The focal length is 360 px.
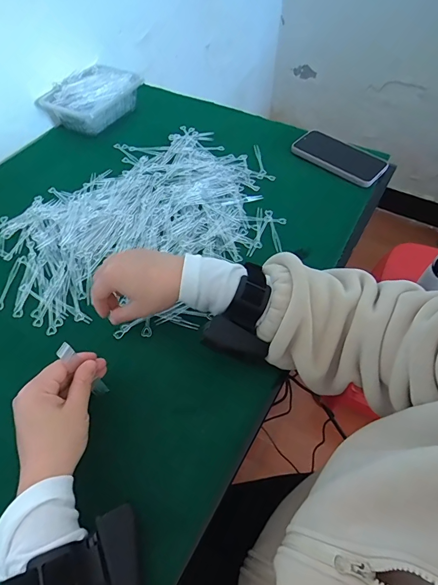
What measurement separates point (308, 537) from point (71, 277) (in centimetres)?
40.2

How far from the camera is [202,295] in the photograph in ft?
1.226

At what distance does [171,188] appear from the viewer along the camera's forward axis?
0.585m

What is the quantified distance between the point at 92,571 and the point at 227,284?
0.265 meters

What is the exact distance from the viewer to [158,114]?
2.338ft

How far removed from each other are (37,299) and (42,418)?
205mm

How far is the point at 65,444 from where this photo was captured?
0.311 meters

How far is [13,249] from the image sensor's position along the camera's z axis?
0.522m

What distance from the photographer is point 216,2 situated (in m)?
1.119

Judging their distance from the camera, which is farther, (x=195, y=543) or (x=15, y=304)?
(x=15, y=304)

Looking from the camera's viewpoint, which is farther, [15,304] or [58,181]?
[58,181]

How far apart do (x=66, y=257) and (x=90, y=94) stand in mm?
348

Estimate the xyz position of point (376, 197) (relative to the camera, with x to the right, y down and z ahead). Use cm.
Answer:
(25.7, -15.5, 58.6)

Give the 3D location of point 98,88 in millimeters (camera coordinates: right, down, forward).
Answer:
(-223, -378, 665)

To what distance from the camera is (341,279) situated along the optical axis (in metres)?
0.404

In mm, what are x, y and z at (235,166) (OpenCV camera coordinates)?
(28, -215, 613)

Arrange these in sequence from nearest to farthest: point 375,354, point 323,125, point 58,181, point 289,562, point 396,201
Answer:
point 289,562 < point 375,354 < point 58,181 < point 396,201 < point 323,125

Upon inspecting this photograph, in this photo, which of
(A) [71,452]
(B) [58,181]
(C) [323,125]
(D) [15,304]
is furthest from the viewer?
(C) [323,125]

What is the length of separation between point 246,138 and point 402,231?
43.38 inches

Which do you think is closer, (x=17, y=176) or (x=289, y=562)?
(x=289, y=562)

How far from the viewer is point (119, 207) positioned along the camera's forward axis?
0.557 meters

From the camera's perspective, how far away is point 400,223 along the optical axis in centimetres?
151.8

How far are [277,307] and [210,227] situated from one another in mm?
207
